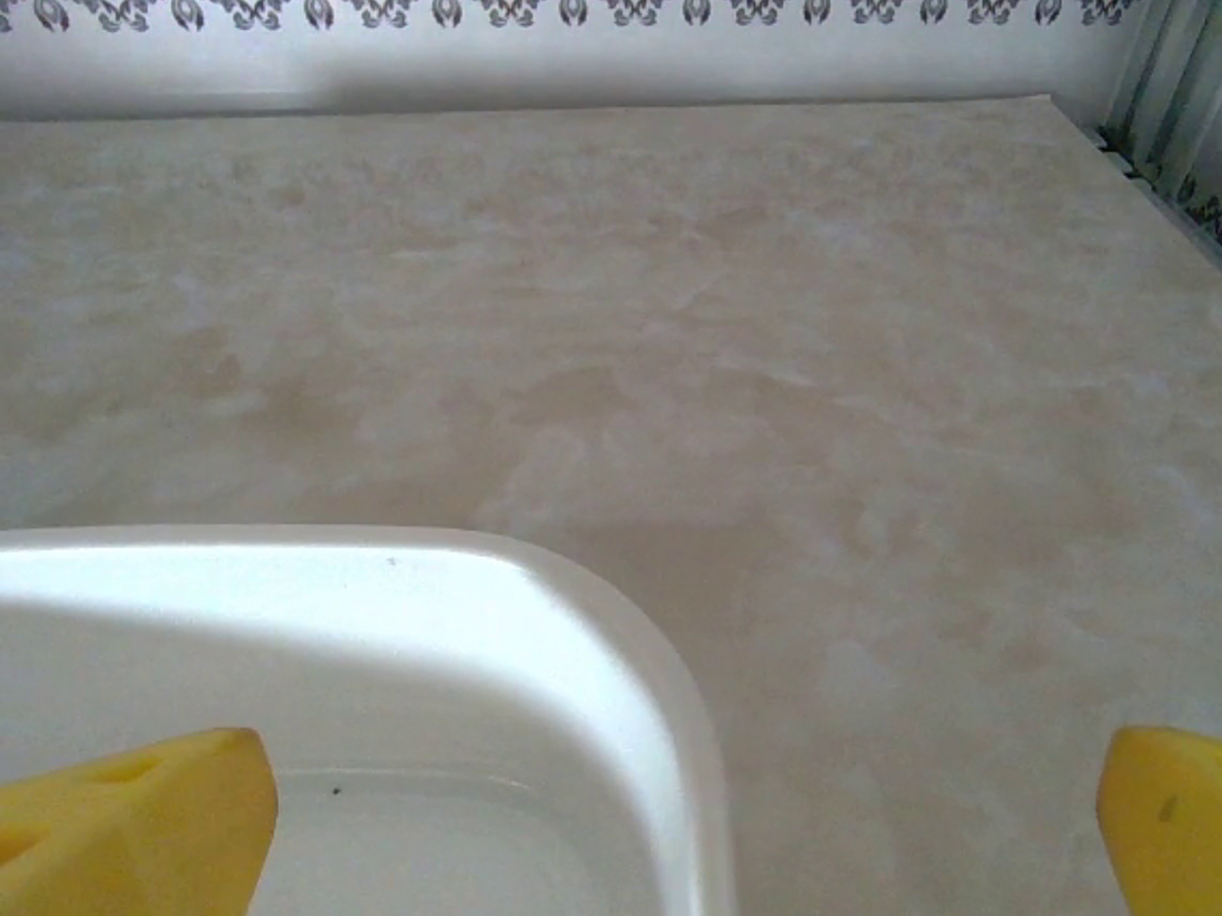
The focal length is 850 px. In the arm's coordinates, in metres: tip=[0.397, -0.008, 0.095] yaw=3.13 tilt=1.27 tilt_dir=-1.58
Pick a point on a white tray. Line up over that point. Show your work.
White tray: at (493, 745)
Going straight down, the gripper lands at: (689, 847)
Offset right in the picture: about -0.039 m
Offset up in the picture: about 0.041 m
Picture right, in the arm's axes = (cos(yaw), sin(yaw)) = (cos(3.13), sin(3.13)) = (-1.000, 0.012)
Picture up, in the arm's axes = (-sin(yaw), cos(yaw)) = (-0.012, -1.000)
Move = offset right * picture right + offset up * picture up = -0.039 * (-1.000, 0.012) + 0.041 * (-0.012, -1.000) = (0.039, -0.041) m
Target = tip + move = (0.397, -0.008) + (0.039, -0.041) = (0.436, -0.049) m
Length of the move = sqrt(0.039^2 + (-0.041)^2) = 0.057 m
Lined up already (within 0.02 m)? 0.057 >= 0.02, so no
